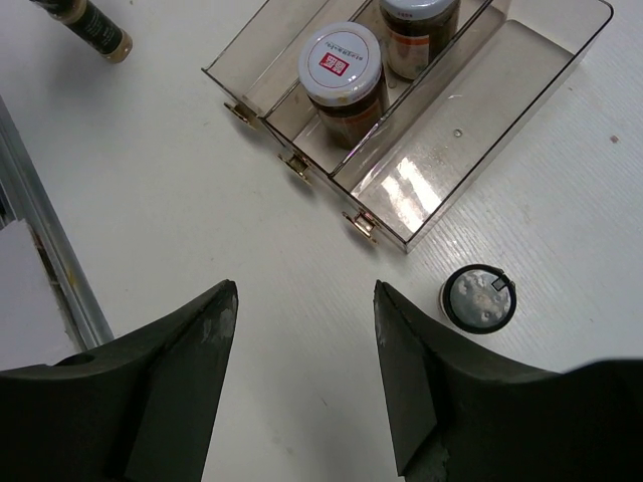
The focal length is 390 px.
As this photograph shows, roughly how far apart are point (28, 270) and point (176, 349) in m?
0.46

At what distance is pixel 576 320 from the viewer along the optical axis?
0.31 m

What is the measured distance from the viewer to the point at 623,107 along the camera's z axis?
1.051 feet

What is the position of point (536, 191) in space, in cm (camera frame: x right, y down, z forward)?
(17.9, -4.7, 32.7)

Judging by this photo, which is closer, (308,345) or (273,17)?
(308,345)

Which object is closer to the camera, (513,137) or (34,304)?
(513,137)

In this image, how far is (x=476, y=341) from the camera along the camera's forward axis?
0.32 m

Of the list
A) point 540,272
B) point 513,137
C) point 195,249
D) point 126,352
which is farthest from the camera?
point 195,249

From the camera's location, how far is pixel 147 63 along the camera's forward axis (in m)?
0.45

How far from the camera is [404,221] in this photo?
350mm

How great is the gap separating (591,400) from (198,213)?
39.9 cm

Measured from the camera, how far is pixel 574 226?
1.037 ft

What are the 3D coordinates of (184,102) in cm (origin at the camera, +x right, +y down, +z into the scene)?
(-15.0, -15.7, 42.6)

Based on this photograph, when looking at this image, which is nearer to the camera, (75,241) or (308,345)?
(308,345)

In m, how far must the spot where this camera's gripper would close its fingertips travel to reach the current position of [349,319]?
0.21

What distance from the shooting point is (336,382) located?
0.34 metres

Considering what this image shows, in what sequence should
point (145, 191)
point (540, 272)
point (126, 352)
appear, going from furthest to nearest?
1. point (145, 191)
2. point (540, 272)
3. point (126, 352)

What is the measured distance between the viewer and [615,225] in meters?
0.31

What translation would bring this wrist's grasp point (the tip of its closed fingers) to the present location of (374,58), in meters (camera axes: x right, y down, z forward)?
(0.043, -0.148, 0.124)

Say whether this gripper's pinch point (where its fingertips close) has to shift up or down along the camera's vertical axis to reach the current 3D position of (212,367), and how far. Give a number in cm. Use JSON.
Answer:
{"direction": "down", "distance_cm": 1.9}

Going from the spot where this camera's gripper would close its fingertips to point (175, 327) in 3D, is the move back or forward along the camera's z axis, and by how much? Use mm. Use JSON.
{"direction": "back", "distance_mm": 52}

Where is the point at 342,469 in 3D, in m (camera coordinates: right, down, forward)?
(0.017, 0.188, 0.331)

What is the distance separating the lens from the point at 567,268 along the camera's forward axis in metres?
0.31

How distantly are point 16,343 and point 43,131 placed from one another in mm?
250

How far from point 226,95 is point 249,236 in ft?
0.51

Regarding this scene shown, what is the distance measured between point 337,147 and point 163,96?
0.697 feet

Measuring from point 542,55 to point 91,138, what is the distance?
1.553ft
